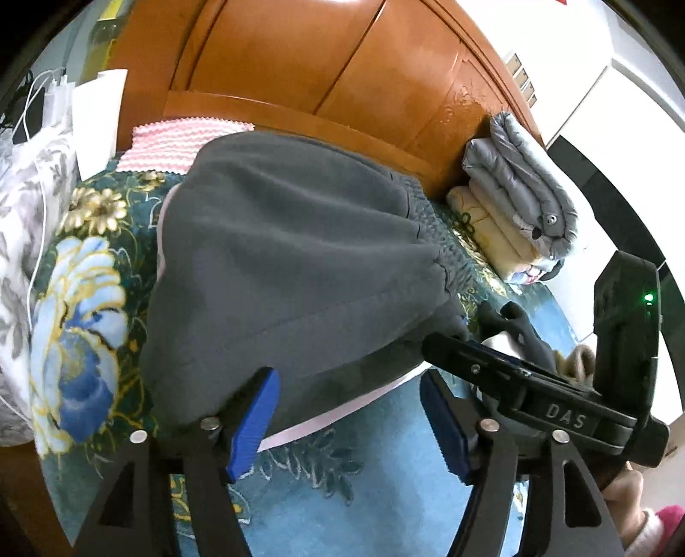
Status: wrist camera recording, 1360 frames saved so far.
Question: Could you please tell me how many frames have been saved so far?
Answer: So far, 1360 frames have been saved.

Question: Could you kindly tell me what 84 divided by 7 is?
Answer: 12

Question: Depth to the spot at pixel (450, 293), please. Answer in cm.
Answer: 19.1 cm.

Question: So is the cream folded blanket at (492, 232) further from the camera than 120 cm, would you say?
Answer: Nope.

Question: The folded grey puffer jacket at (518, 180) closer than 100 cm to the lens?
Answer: Yep.

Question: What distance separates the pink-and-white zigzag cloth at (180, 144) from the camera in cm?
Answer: 29.8 cm.

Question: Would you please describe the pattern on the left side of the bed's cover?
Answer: It has a large blue and white flower with yellow details, along with smaller pale flowers.

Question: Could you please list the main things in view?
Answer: Headboard, bedspread, dark grey garment, folded bedding, gripper

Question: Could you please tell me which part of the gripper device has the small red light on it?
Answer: The upright part, but the light is green

